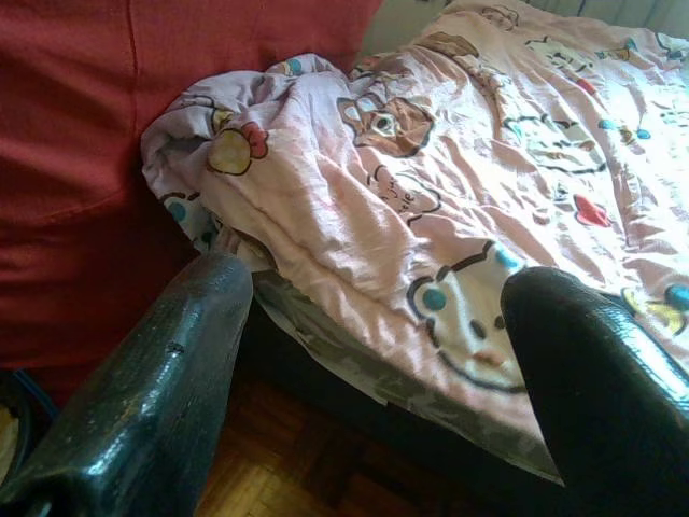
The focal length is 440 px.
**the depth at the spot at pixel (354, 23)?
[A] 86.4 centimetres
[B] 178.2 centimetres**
[A]

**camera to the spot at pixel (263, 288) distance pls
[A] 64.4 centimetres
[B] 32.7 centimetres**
[A]

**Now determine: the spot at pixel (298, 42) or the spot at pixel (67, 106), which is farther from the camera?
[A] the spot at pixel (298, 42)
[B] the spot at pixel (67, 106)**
[A]

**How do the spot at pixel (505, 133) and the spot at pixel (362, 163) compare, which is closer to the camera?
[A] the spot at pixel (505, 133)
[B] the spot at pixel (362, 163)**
[B]

